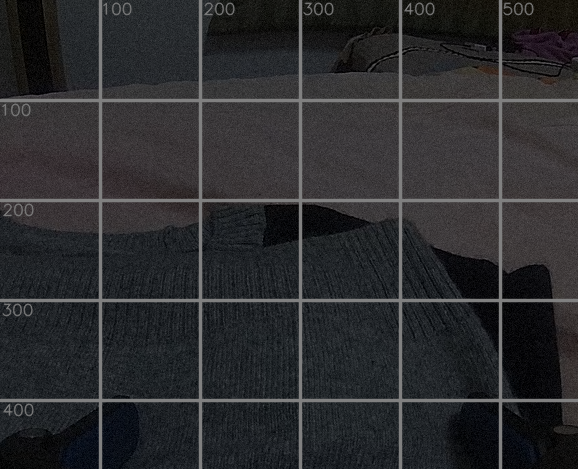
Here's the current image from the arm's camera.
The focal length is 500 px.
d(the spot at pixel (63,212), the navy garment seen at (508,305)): 250mm
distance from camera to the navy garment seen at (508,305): 155mm
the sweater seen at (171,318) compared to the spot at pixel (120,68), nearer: The sweater seen at (171,318)
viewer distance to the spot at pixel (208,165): 326mm
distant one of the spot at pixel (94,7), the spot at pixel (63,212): The spot at pixel (94,7)
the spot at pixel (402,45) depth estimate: 1065mm
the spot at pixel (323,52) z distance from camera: 1339mm
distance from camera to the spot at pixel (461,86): 553mm
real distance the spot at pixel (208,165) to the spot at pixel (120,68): 1174mm
